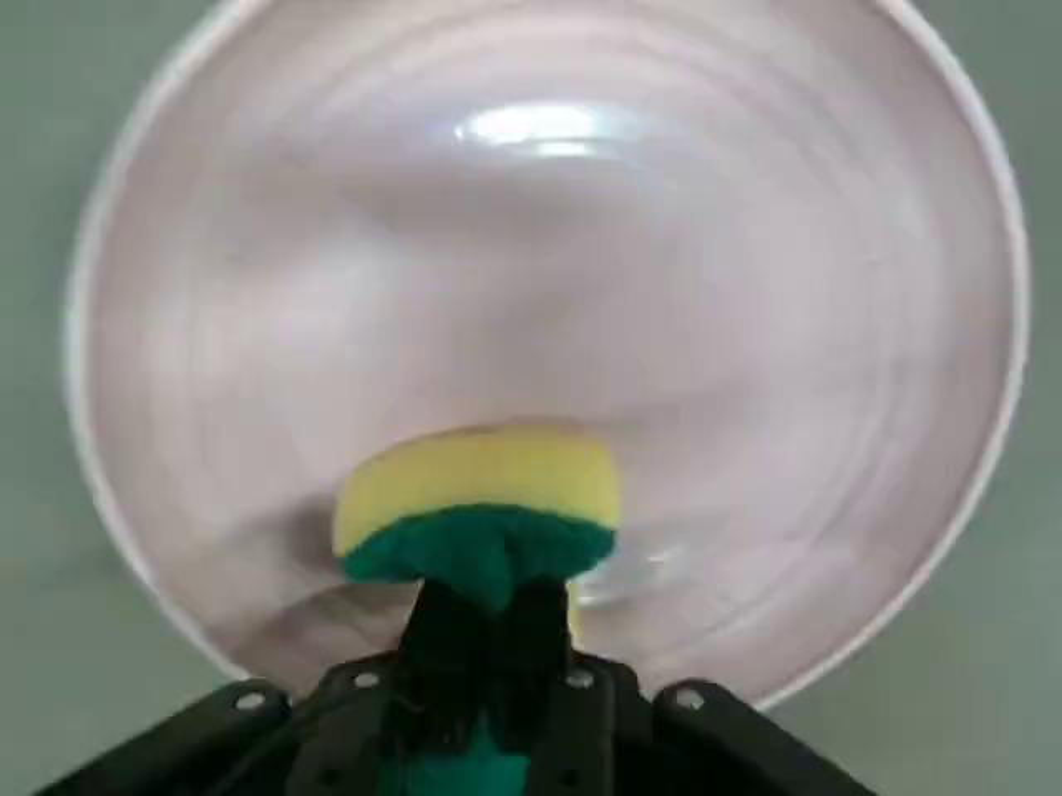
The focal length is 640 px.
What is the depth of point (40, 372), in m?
0.145
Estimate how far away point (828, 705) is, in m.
0.215
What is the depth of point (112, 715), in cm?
18.7
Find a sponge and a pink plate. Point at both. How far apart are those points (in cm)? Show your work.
Sponge: at (478, 506), depth: about 14.7 cm
Pink plate: at (546, 282), depth: about 14.5 cm
Gap across the image: about 5.3 cm
Depth gap = 14.7 - 14.5 = 0.2 cm
Total distance = sqrt(gap across the image^2 + depth gap^2) = sqrt(5.3^2 + 0.2^2) = 5.3 cm
